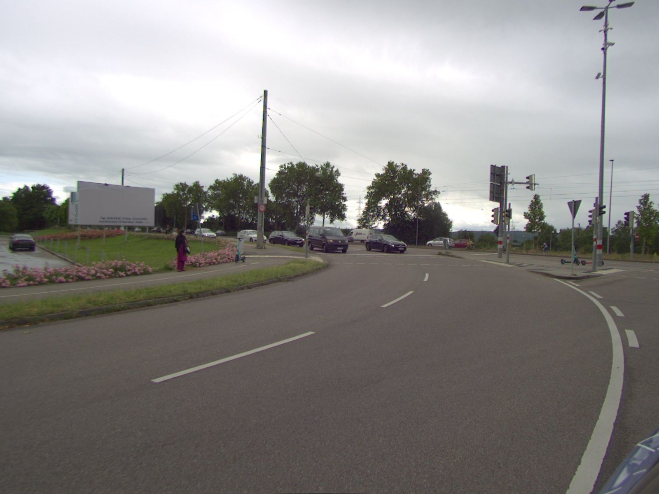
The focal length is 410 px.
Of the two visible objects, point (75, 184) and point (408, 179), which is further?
point (408, 179)

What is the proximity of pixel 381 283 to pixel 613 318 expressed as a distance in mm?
6773

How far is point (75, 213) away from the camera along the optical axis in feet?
148

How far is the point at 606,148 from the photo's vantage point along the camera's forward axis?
23.0 m

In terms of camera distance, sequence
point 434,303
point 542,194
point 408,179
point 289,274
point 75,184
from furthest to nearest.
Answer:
1. point 408,179
2. point 542,194
3. point 75,184
4. point 289,274
5. point 434,303

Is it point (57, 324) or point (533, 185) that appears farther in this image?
point (533, 185)

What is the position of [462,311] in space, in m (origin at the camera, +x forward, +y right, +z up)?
(8.79, 2.84, -1.32)

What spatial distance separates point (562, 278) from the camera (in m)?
15.9

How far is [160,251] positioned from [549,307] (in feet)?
101

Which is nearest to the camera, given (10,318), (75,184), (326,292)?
(10,318)

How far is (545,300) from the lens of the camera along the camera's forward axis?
1041 cm

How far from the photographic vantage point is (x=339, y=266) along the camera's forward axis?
20037 mm

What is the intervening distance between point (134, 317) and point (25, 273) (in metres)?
5.85

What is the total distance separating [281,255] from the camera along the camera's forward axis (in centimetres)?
2559

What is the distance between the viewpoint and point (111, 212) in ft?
156

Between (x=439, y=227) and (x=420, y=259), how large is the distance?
148 feet

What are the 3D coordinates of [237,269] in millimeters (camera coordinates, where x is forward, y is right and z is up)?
(16741, -3809, -868)

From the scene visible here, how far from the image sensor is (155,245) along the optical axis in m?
40.1

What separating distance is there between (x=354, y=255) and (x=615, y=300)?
62.8 feet

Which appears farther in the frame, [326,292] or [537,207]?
[537,207]

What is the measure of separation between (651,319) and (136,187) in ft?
169

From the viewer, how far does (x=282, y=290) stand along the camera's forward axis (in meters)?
11.8

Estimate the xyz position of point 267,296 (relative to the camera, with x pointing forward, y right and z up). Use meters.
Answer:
(10.87, -1.64, -1.26)
